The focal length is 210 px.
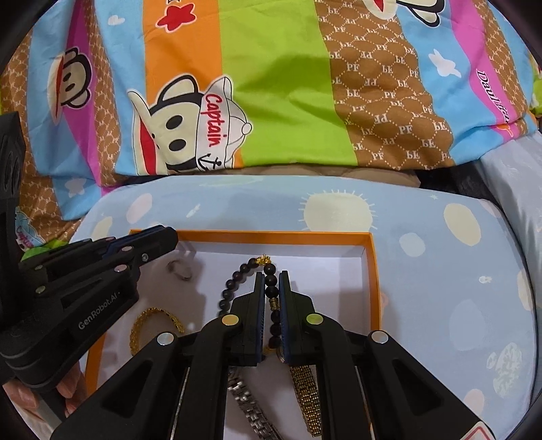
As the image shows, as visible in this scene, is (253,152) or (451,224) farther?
(253,152)

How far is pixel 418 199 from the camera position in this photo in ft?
0.567

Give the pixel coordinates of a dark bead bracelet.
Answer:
(237,278)

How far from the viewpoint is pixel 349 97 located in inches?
8.85

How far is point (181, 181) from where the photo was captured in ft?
0.843

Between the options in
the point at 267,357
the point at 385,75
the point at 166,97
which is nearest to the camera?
the point at 267,357

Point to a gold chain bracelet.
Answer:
(152, 322)

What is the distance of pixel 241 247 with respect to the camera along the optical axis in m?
0.162

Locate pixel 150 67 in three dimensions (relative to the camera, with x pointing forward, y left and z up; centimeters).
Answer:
(21.5, 19.2, 25.3)

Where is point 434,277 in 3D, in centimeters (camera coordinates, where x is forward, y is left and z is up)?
(12.6, -12.7, -3.9)

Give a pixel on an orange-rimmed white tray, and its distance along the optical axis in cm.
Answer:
(369, 267), 13.1 cm

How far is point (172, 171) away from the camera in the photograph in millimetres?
299

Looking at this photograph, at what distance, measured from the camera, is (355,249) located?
0.145 m

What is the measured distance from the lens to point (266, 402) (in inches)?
3.86

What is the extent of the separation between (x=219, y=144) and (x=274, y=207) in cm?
15.6

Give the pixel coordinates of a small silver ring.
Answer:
[179, 271]

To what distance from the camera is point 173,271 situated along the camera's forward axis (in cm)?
16.8

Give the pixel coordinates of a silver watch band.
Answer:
(251, 405)

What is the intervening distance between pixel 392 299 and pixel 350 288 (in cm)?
3.3

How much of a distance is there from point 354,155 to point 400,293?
0.186 meters

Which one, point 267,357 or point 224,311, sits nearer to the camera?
point 267,357

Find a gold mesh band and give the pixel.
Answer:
(308, 396)

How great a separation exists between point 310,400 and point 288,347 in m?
0.075
